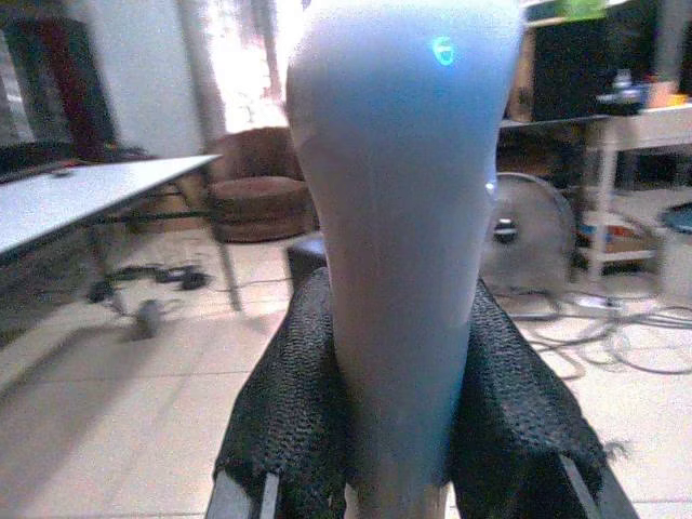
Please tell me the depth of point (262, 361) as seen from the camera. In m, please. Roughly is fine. About 0.09 m from the camera.
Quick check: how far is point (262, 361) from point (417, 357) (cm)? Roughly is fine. Close to 4 cm.
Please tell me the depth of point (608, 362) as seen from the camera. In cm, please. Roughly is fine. Estimated at 121 cm.
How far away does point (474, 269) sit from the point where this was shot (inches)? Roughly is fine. About 2 in from the camera.
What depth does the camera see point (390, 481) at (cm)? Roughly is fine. Point (390, 481) sits about 7 cm away.
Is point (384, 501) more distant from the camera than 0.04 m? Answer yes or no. Yes.
